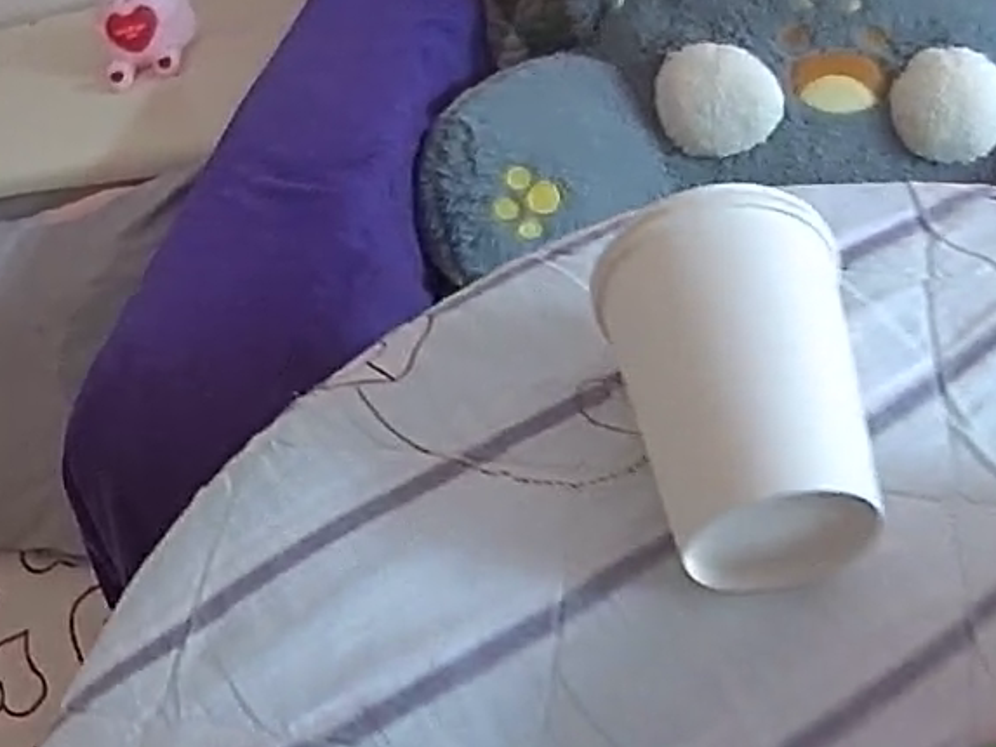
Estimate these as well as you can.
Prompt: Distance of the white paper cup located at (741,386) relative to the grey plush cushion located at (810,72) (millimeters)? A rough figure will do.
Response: 584 mm

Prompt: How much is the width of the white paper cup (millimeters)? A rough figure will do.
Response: 59 mm

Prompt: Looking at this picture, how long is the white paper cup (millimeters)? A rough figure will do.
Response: 108 mm

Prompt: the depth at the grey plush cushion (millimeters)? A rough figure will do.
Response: 725 mm

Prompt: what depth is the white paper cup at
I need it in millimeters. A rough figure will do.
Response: 253 mm

